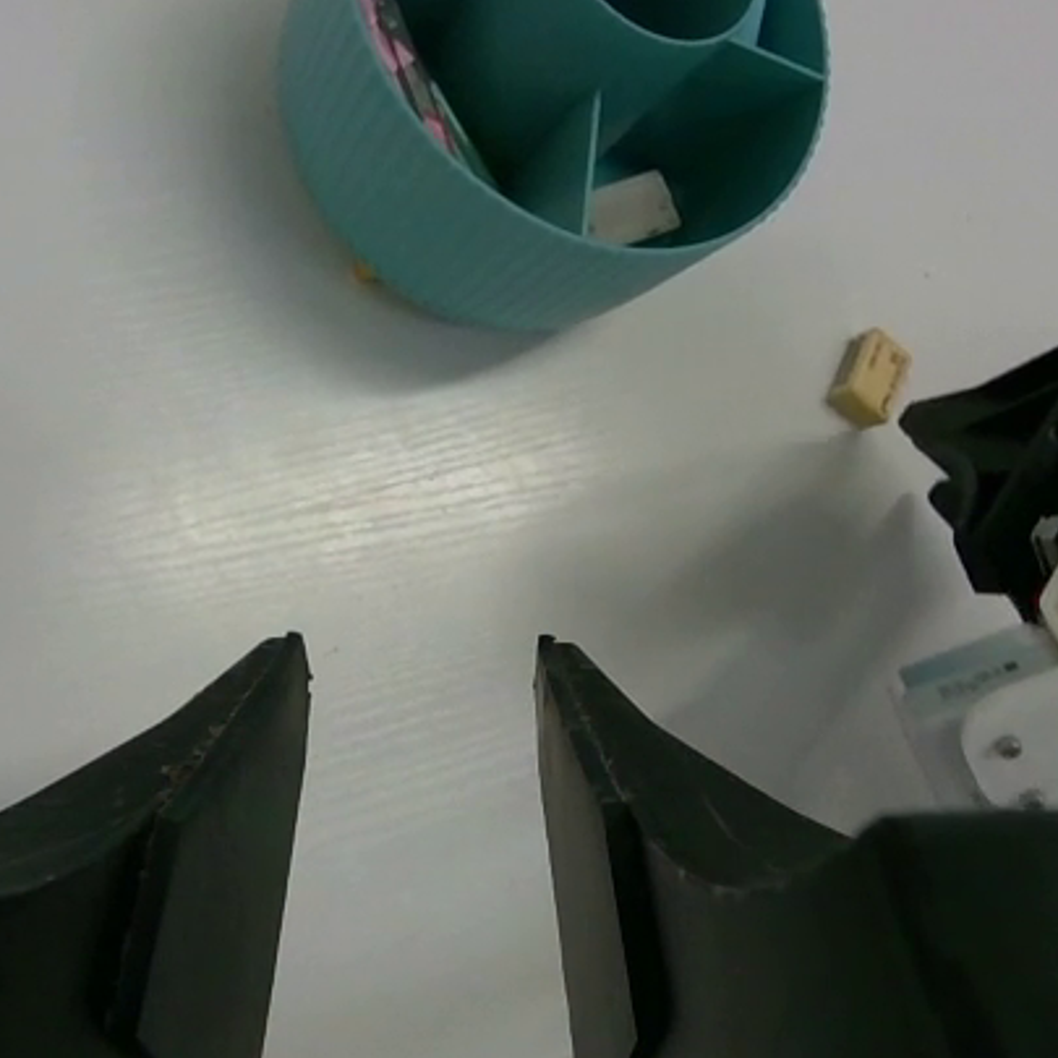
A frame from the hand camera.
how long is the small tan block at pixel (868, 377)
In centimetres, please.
roughly 3.9 cm
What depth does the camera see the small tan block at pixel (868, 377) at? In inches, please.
roughly 15.7 in
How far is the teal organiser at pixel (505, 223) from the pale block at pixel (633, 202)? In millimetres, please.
roughly 92 mm
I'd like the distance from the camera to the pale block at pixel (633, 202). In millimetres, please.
roughly 332 mm
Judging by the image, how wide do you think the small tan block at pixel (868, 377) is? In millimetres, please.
roughly 27 mm
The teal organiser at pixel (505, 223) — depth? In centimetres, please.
roughly 25.7 cm
